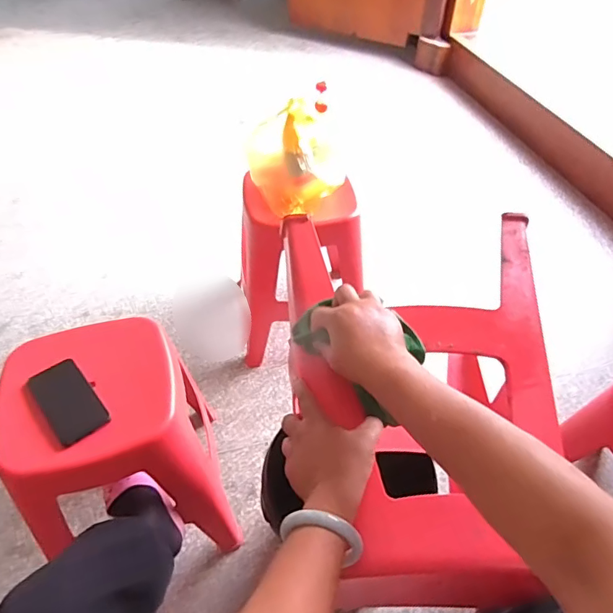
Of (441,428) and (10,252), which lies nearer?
(441,428)

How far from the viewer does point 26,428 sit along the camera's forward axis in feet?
2.376

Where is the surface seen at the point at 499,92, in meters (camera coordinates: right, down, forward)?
(0.961, -1.062, 2.332)

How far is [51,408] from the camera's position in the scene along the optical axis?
74.8cm

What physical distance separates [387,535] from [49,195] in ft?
6.231

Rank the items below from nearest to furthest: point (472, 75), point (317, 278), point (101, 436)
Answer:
1. point (317, 278)
2. point (101, 436)
3. point (472, 75)

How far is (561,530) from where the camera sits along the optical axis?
301mm

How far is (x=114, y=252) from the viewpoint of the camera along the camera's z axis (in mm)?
1740

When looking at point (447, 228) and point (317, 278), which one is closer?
point (317, 278)

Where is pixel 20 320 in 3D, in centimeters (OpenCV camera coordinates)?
(-87.7, 4.3, 144.1)

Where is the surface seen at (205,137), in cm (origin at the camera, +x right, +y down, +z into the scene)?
(-48.6, -81.5, 226.7)

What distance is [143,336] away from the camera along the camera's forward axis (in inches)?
33.20

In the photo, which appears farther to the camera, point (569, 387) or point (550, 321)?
point (550, 321)

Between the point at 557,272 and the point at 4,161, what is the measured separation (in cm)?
238.5

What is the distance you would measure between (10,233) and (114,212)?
14.54 inches

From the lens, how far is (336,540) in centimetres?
40.4

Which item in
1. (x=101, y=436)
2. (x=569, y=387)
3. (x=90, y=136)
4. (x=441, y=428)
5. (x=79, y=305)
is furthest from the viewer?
(x=90, y=136)

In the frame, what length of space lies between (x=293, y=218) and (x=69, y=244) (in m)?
1.327

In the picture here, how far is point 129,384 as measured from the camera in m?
0.779

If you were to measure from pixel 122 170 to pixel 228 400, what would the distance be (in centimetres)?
129.6

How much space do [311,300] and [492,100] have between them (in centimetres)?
222.6

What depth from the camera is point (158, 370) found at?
79.9 cm

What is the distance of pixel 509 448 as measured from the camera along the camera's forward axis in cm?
35.0
